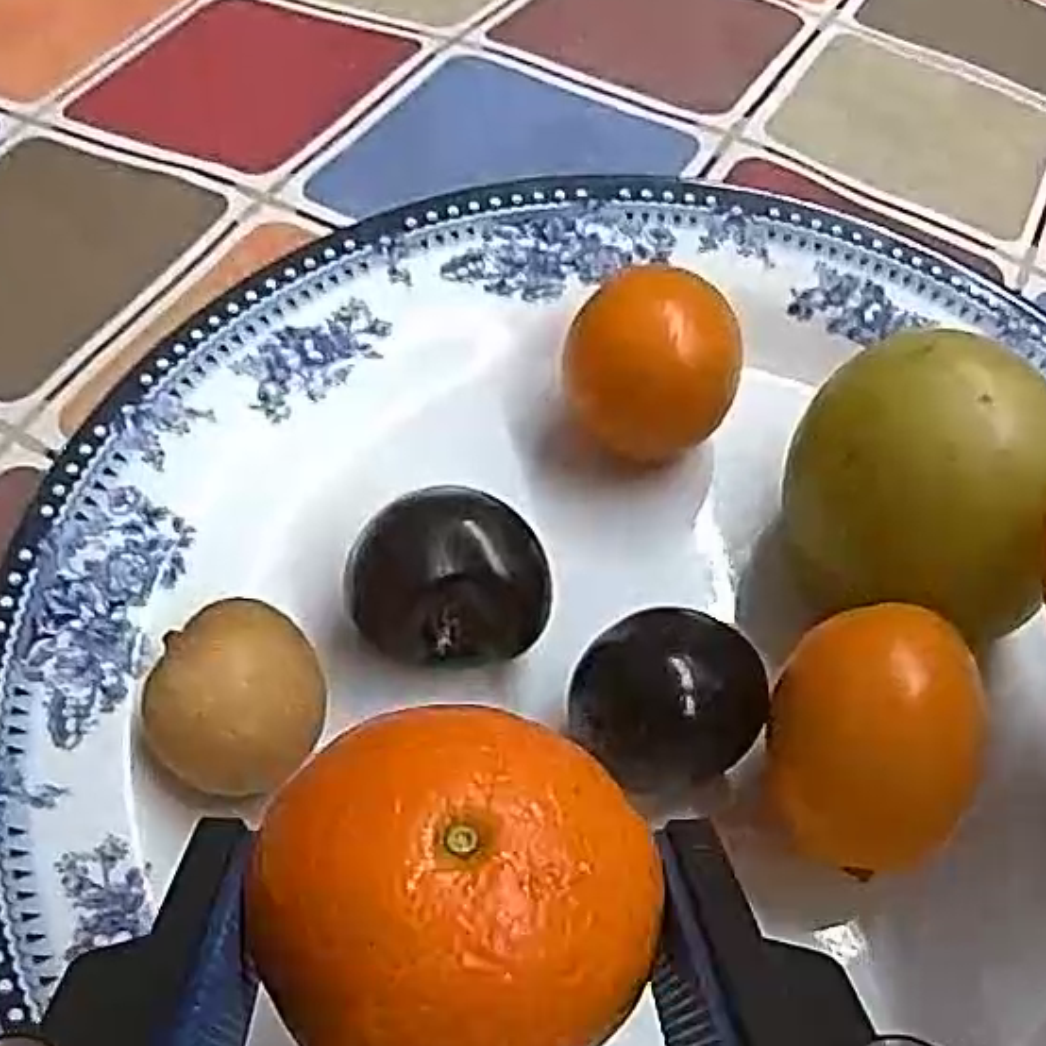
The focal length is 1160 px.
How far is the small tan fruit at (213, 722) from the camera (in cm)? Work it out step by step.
Physical span ≈ 2.8 cm
Edges: (162, 778), (300, 627)
Span in the image = sqrt((300 - 162)^2 + (778 - 627)^2) = 205 px
Distance from the camera = focal length * physical span / span in the image = 1160 * 2.8 / 205 = 15.8 cm
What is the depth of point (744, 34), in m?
0.282
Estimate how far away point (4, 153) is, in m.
0.254
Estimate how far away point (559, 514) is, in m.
0.190
